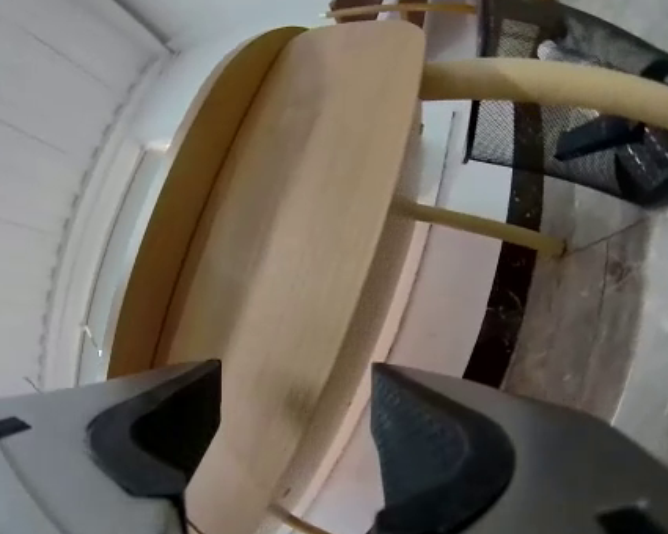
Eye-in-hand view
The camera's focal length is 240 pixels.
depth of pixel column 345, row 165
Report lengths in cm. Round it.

Maybe 12 cm.

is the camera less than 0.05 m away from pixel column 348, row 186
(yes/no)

No.

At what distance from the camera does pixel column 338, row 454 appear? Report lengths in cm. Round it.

Somewhere near 59 cm.

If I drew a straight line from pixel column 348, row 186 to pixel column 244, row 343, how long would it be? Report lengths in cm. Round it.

I get 10 cm.

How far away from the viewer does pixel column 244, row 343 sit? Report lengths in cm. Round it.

Pixel column 244, row 343 sits about 12 cm away.

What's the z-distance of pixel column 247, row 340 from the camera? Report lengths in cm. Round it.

Roughly 12 cm.

